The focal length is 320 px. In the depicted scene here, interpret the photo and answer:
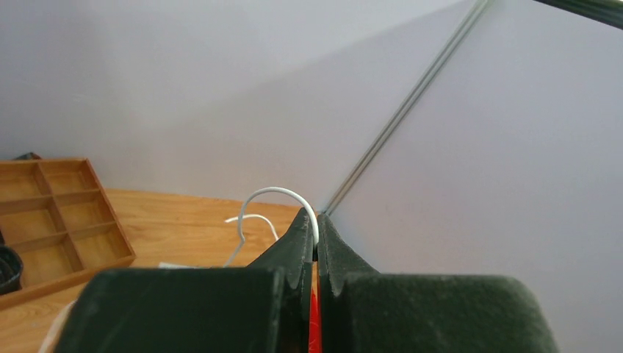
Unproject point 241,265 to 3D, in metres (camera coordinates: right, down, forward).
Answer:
(-0.197, 0.224, 0.825)

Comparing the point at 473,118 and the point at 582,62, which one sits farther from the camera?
the point at 473,118

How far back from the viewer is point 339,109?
977 millimetres

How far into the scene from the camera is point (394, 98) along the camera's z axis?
105.9 centimetres

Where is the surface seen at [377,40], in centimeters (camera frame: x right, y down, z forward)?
(16.6, -38.4, 87.0)

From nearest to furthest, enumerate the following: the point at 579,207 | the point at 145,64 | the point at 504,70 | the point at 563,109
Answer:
the point at 145,64, the point at 579,207, the point at 563,109, the point at 504,70

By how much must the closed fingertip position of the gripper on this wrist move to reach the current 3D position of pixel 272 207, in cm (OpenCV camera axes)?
(-15.3, 7.9, 95.5)

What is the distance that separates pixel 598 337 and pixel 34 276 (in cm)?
110.3

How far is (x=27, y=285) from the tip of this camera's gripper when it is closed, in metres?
0.633

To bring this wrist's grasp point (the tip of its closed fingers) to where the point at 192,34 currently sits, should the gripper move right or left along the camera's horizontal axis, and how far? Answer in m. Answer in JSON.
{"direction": "left", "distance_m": 0.257}

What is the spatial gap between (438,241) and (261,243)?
1.747 feet

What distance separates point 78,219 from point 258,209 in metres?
0.510

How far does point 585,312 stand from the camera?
2.254 ft

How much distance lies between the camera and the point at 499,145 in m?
0.864

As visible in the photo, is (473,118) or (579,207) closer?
(579,207)

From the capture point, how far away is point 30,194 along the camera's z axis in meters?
0.607

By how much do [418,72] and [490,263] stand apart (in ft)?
2.023

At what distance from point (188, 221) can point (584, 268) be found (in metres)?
0.956

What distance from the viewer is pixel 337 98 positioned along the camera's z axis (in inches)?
37.00

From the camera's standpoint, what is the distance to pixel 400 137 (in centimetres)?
110.4

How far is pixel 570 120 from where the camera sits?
2.470 feet

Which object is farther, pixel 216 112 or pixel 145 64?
pixel 216 112

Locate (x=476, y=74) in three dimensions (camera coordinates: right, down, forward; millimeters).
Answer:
(474, -312, 937)

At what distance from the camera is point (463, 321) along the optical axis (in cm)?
3.2

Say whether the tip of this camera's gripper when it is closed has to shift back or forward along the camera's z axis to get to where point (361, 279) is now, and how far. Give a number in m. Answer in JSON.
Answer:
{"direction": "back", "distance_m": 0.114}

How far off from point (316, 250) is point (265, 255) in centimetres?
1.6

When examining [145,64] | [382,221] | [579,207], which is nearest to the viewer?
[145,64]
